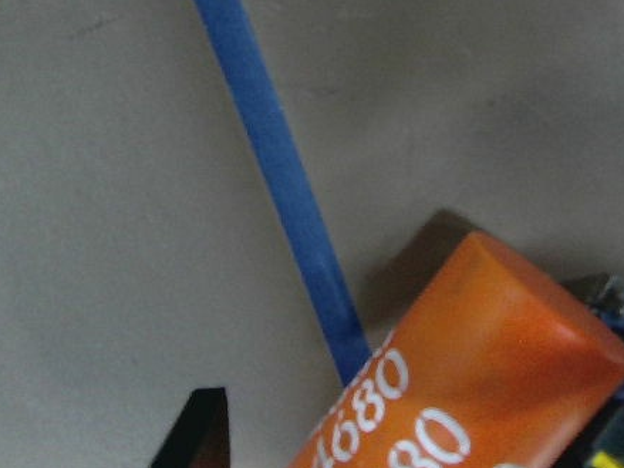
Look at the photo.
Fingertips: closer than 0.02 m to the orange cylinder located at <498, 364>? No.
